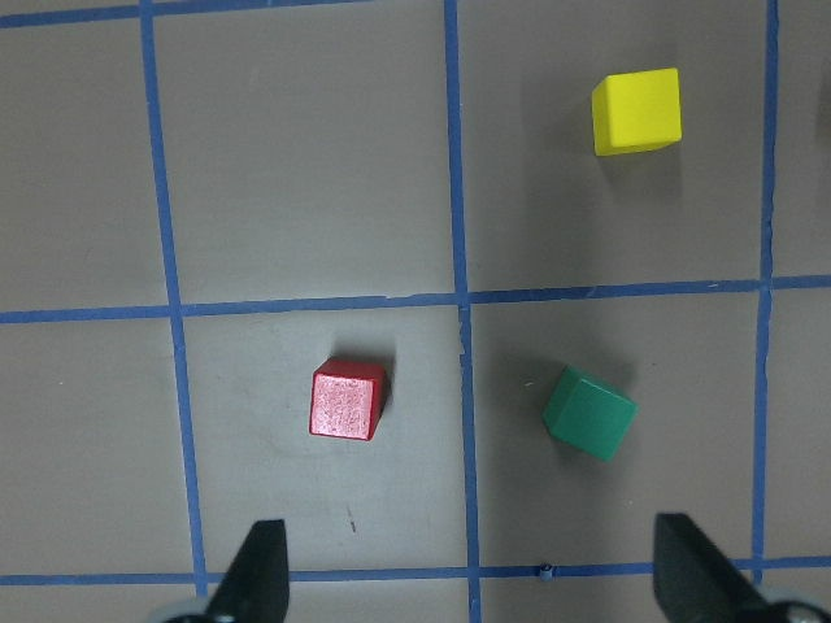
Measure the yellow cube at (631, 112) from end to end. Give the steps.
Physical size ≈ 6.0 cm
Edges: (593, 117), (680, 107)
Size in pixels = √((680 − 593)² + (117 − 107)²) = 88 px
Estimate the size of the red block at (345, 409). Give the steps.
Physical size ≈ 6.0 cm
Edges: (342, 437), (351, 363)
Size in pixels = √((351 − 342)² + (437 − 363)²) = 75 px
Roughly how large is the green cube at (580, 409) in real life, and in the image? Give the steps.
Physical size ≈ 6.1 cm
Edges: (552, 395), (625, 432)
Size in pixels = √((625 − 552)² + (432 − 395)²) = 82 px
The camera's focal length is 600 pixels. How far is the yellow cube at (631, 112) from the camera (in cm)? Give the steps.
Depth = focal length × physical size ÷ size in pixels = 600 × 6.0 ÷ 88 = 40.9 cm
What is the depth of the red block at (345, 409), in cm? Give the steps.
Depth = focal length × physical size ÷ size in pixels = 600 × 6.0 ÷ 75 = 48.0 cm
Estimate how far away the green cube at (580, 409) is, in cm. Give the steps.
Depth = focal length × physical size ÷ size in pixels = 600 × 6.1 ÷ 82 = 44.6 cm
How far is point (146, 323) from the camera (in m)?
0.508
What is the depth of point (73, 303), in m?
0.507
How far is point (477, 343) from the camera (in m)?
0.499
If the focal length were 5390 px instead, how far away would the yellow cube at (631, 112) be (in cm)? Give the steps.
Depth = focal length × physical size ÷ size in pixels = 5390 × 6.0 ÷ 88 = 367.5 cm
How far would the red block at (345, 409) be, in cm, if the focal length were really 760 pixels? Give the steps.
Depth = focal length × physical size ÷ size in pixels = 760 × 6.0 ÷ 75 = 60.8 cm
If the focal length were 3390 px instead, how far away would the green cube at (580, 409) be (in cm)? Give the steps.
Depth = focal length × physical size ÷ size in pixels = 3390 × 6.1 ÷ 82 = 252.2 cm
